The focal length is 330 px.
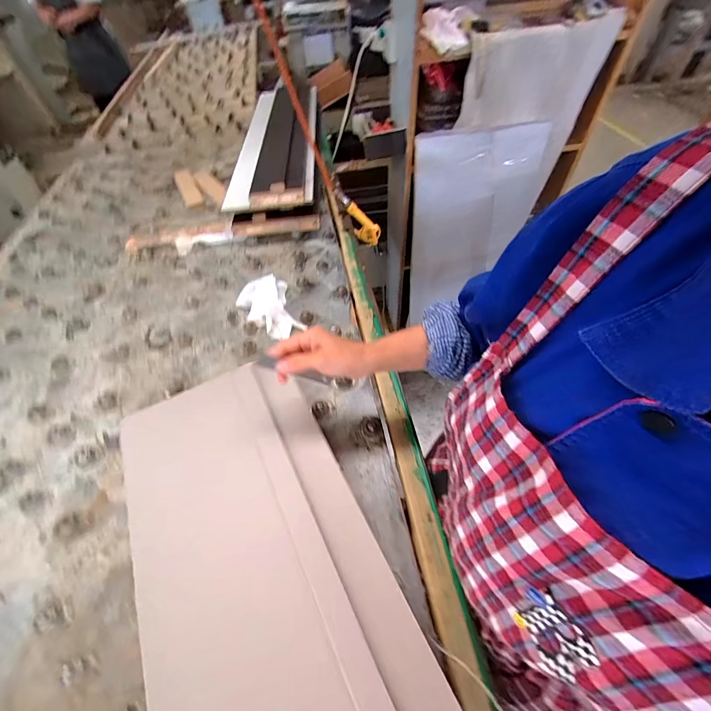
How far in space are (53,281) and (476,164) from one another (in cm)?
117.4

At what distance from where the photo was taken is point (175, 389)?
575mm

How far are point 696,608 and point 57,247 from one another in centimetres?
124.1

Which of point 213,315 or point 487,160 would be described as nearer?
point 213,315

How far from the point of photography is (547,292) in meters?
0.236

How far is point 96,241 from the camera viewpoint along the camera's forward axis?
86.0 centimetres

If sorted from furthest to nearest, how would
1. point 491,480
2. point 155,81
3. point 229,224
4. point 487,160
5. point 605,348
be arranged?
point 155,81
point 487,160
point 229,224
point 491,480
point 605,348

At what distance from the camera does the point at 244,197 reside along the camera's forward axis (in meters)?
1.015

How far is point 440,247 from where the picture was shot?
3.764 ft

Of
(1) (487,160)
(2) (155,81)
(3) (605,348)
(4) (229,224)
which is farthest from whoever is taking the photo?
(2) (155,81)

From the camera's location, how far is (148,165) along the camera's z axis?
1.221 m

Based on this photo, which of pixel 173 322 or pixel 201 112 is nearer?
pixel 173 322

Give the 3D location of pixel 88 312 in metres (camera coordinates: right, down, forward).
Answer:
(-0.560, -0.089, 0.695)

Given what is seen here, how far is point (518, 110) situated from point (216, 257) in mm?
937

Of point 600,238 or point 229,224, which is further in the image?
point 229,224

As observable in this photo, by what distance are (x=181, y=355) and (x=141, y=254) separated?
0.349 metres

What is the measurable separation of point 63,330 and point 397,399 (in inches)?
27.65

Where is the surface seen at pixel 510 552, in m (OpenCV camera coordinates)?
(0.104, 0.133, 0.222)

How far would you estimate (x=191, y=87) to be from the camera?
1.790 m

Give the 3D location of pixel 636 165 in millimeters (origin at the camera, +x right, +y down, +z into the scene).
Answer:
(169, -114, 199)

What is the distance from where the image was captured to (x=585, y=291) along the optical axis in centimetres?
21.2

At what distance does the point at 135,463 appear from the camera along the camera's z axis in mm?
486

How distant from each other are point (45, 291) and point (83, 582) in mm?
649
